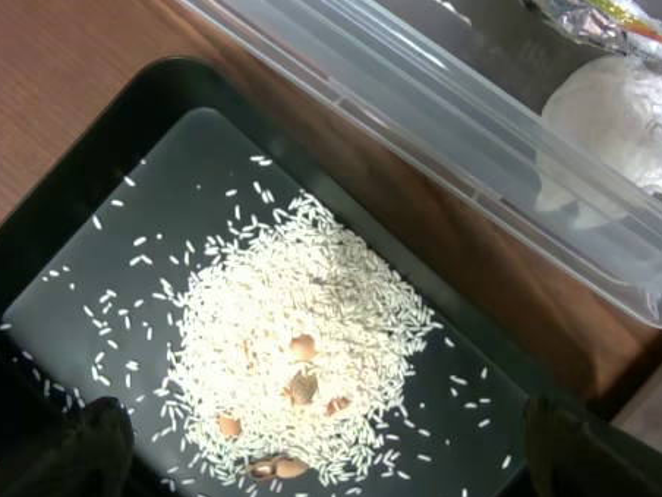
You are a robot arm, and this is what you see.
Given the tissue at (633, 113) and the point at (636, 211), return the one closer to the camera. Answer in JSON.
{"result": "point at (636, 211)"}
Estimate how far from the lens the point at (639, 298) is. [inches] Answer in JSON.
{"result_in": 9.5}
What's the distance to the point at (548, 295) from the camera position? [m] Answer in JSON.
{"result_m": 0.246}
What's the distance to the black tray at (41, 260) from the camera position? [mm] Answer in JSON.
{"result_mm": 235}
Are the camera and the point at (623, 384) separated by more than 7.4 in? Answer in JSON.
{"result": true}
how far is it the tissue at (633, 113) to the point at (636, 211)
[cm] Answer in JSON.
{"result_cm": 8.3}
